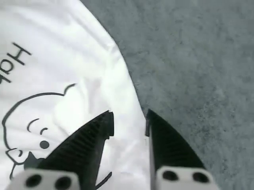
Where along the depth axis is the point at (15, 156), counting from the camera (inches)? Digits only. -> 7.8
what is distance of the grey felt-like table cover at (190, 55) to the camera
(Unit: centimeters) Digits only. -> 22.8
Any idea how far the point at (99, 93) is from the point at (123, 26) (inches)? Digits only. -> 3.2
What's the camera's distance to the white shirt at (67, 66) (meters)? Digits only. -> 0.196
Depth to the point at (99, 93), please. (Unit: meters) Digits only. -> 0.210
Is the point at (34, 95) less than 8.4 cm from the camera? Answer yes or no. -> No
